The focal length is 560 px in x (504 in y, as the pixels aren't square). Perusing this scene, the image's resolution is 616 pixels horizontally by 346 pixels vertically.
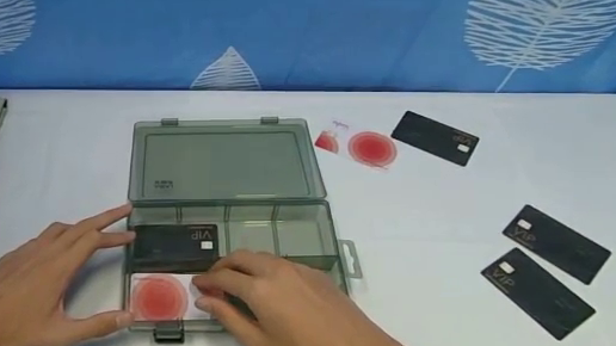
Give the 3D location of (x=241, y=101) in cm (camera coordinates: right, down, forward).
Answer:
(-7.9, -9.7, 68.2)

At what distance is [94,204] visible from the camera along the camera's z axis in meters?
0.541

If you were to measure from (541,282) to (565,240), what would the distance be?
0.209 ft

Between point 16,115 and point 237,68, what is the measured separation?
27.5 cm

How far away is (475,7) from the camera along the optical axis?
0.644m

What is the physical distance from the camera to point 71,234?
470 millimetres

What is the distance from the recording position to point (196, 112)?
0.652 m

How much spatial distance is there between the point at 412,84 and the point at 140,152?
35.2 cm

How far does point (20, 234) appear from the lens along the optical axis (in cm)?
51.7

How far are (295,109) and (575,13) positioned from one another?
30.0cm

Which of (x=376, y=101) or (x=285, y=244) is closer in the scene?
(x=285, y=244)

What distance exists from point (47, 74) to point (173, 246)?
295 millimetres

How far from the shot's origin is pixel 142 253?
533 millimetres

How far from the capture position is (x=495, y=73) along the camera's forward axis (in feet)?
2.390

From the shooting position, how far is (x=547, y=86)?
0.750 metres

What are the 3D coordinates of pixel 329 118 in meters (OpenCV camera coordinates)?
(0.024, -0.071, 0.684)

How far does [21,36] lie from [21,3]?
0.061 meters

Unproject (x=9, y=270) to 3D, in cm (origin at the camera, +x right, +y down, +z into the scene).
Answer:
(-24.9, 9.4, 43.6)

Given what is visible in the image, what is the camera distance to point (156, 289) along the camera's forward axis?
50.4 centimetres
